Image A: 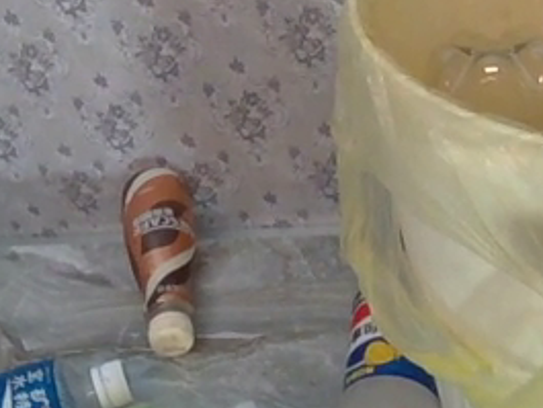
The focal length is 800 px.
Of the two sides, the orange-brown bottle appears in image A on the left.
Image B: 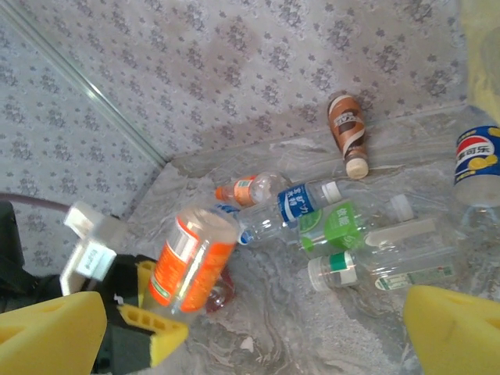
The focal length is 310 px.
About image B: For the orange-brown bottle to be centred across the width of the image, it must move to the left.
